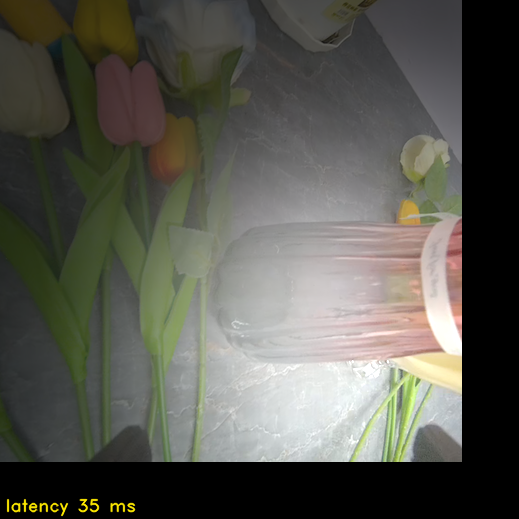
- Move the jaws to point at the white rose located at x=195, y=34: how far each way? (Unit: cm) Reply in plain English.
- 5.0 centimetres to the left and 12.0 centimetres up to line up with the white rose located at x=195, y=34.
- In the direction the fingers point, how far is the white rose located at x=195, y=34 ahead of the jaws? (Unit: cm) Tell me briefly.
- Around 16.9 centimetres forward.
